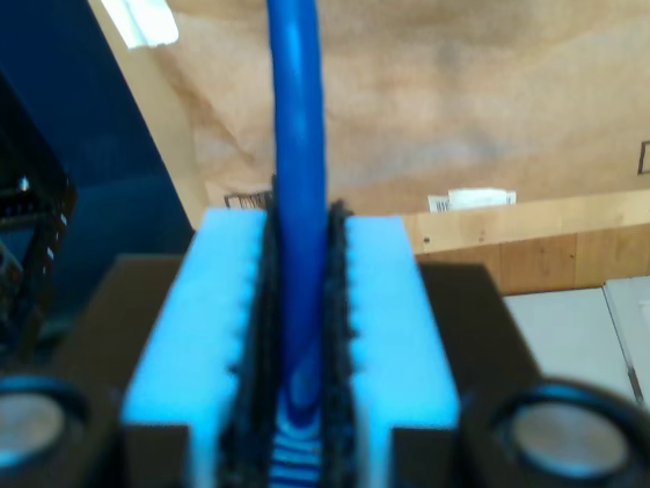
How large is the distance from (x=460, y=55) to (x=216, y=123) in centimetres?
20.9

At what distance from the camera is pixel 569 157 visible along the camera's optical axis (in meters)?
0.593

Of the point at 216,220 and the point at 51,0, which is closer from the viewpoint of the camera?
the point at 216,220

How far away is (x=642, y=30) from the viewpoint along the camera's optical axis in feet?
1.727

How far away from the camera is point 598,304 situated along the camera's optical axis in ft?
6.863

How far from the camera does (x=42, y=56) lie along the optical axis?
597 mm

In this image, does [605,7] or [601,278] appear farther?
[601,278]

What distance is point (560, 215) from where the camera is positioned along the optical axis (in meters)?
0.791

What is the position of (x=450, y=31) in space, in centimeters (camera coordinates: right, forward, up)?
(9.5, 53.6, 16.1)

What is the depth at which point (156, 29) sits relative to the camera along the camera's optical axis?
0.549 meters

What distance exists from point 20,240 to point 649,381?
1.691 meters

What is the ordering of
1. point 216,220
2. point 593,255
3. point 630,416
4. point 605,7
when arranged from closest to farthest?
point 630,416 → point 216,220 → point 605,7 → point 593,255

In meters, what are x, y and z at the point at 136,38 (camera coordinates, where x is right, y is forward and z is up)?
(-0.149, 0.557, 0.162)

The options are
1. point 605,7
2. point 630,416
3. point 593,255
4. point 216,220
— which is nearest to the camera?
point 630,416

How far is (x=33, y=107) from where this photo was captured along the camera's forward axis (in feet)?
2.087

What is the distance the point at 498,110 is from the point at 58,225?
16.76 inches

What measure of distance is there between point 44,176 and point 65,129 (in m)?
0.055

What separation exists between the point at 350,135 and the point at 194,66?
0.140 meters

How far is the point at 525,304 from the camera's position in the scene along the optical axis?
2.147 m

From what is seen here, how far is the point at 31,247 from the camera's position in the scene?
0.657 m

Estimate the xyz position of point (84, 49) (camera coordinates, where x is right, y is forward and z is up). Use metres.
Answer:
(-0.201, 0.590, 0.163)

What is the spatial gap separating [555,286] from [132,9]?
1.819m

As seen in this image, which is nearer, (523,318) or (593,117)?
(593,117)
